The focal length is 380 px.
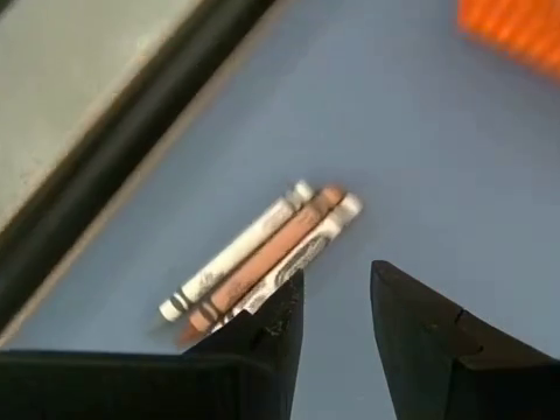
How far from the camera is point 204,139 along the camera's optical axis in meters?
0.170

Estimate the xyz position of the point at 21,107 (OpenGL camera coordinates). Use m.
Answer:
(-0.465, 0.184, -0.692)

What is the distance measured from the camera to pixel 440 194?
15.3cm

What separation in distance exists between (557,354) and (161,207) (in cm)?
16.9

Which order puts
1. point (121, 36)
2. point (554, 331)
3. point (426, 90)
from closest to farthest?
point (554, 331)
point (426, 90)
point (121, 36)

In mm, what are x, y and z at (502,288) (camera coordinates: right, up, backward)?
(87, -31, -144)

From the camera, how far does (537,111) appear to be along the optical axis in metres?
0.154

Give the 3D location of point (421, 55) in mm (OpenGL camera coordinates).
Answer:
(63, 68, -164)

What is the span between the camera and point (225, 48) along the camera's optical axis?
169 millimetres

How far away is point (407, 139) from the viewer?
0.521ft

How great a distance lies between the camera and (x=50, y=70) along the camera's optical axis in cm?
69.6

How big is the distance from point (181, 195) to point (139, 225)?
0.075 feet

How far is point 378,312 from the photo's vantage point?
3.62 inches

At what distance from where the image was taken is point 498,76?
158mm

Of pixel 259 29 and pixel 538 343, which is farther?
pixel 259 29

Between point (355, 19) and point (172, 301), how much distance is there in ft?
0.483

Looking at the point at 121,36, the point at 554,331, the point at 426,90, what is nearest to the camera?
the point at 554,331

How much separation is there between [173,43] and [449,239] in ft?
0.467

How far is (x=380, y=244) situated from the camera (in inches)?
6.02

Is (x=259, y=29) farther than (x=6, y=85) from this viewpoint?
No

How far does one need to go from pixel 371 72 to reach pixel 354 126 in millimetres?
26

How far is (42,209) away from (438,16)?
190 mm

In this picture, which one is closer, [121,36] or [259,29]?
[259,29]
